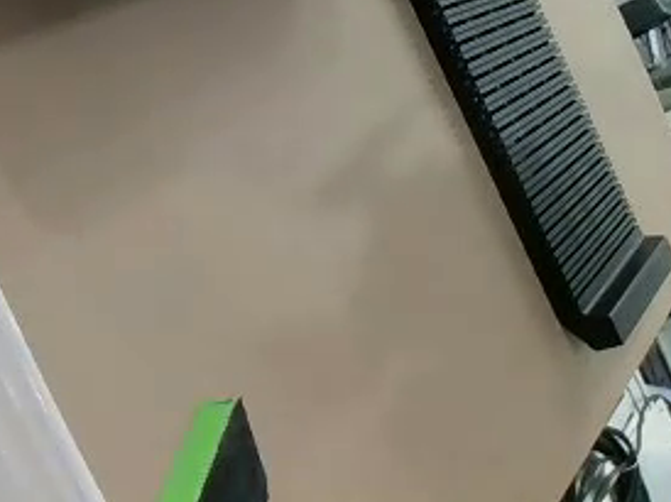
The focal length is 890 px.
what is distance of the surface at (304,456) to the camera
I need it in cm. Roughly 50.3 centimetres
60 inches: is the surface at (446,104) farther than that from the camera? No
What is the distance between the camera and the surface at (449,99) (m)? Roughly 0.708 metres
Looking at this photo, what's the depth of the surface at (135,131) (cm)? Roughly 47.8 centimetres
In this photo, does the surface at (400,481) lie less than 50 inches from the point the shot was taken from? Yes
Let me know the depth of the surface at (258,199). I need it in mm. Roughly 531 millimetres
